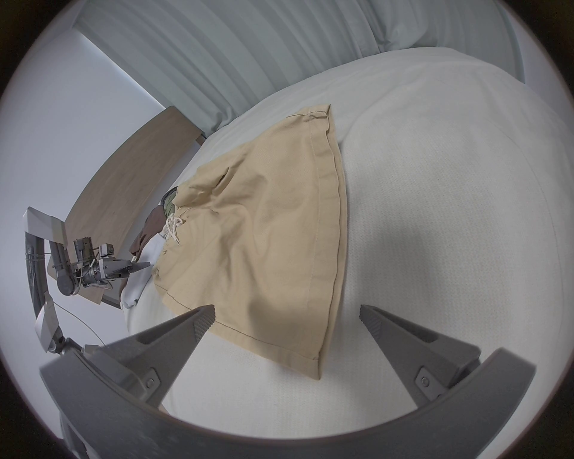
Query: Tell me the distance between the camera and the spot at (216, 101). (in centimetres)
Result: 93.8 centimeters.
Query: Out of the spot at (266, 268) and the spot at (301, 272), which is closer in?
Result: The spot at (301, 272).
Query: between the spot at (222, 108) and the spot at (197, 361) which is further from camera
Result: The spot at (222, 108).
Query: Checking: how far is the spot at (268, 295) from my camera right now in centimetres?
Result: 13.4 centimeters.
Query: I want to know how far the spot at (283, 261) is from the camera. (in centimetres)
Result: 14.4 centimeters.
